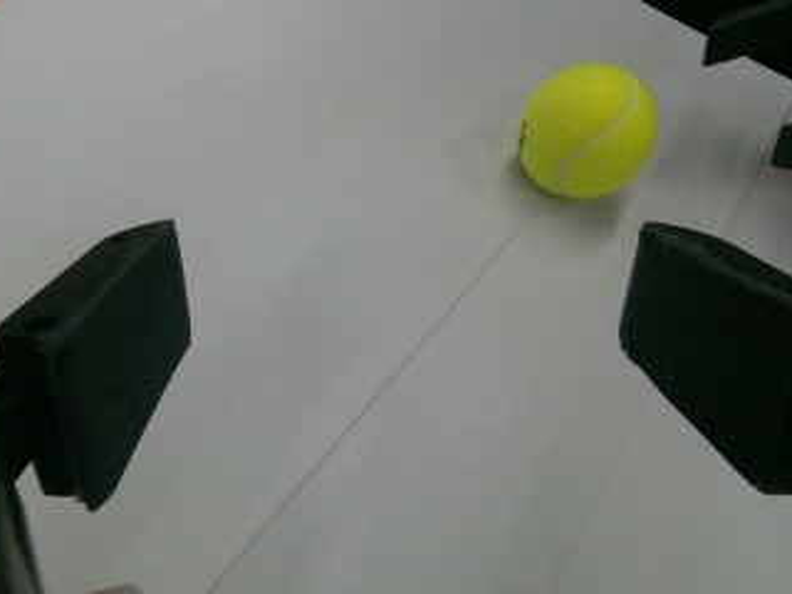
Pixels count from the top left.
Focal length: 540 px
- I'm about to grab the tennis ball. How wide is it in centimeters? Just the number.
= 6.1
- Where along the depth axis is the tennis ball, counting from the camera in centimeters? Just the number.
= 24.7
